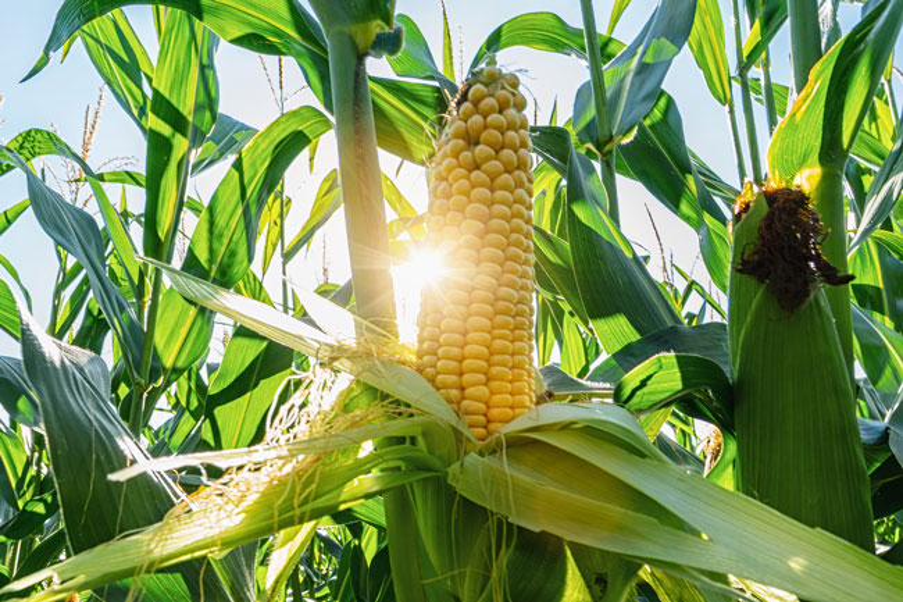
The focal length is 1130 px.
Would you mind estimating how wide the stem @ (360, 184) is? roughly 1.8 centimetres
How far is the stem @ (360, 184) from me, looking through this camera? roughly 52.1 centimetres
